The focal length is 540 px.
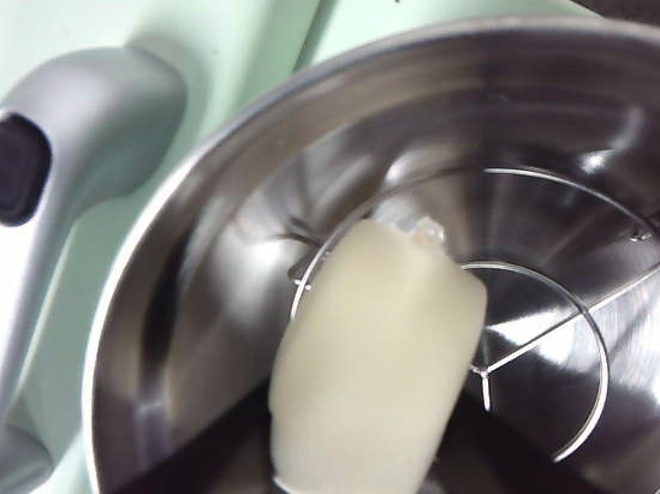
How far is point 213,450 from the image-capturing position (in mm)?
88

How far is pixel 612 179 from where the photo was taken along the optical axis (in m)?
0.145

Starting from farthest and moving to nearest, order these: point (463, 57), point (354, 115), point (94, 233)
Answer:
point (94, 233), point (354, 115), point (463, 57)

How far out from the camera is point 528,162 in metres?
0.148

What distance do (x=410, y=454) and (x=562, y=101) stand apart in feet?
0.277

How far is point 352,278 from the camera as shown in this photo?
0.099 meters

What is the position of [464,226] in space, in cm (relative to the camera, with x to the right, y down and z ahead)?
(4.1, -0.6, 16.2)

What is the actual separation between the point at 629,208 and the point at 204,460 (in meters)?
0.131

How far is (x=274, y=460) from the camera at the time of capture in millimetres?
101

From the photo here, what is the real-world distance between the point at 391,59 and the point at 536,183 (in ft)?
0.254

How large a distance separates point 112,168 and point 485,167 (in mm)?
98

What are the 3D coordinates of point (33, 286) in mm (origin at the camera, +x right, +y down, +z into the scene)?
(-65, 9, 122)

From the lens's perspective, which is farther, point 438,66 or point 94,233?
point 94,233

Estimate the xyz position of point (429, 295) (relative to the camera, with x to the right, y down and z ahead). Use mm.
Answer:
(18, 9, 99)

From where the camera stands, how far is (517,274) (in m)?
0.165

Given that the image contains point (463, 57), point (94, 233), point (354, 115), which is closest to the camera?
point (463, 57)

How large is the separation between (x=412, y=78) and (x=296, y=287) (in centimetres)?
7.8

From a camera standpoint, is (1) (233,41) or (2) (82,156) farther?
(1) (233,41)

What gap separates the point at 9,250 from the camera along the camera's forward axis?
0.118 m

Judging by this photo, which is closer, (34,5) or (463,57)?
(463,57)

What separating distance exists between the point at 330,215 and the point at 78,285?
0.072 metres

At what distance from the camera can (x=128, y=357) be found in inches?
4.46

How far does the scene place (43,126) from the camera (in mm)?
111
